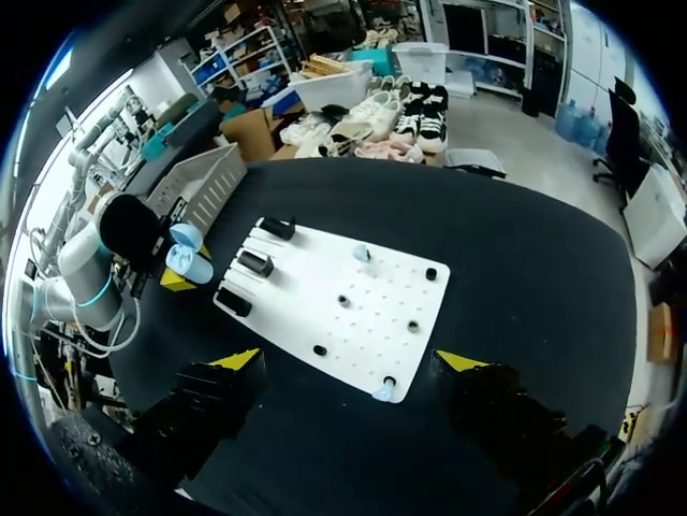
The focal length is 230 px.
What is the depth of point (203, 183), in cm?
34.8
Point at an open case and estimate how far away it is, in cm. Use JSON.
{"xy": [190, 261], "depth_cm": 15.3}
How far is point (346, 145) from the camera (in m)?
0.694
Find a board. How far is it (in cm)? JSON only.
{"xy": [344, 283], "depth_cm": 26.5}
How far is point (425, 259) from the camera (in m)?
0.251
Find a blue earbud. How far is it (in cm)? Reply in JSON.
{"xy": [383, 392], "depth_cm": 17.2}
